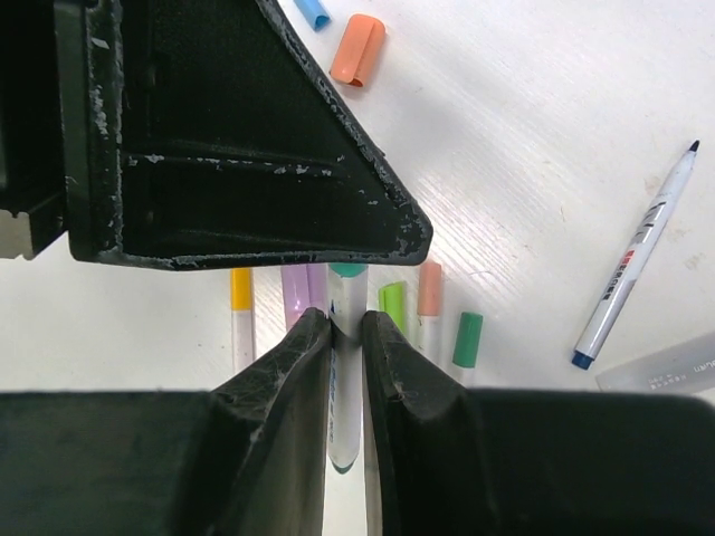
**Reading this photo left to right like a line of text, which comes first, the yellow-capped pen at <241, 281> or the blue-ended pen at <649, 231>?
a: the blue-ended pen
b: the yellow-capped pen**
b

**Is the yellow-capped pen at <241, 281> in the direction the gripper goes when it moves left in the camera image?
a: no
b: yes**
b

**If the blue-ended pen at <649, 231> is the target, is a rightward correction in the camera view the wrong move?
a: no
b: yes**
a

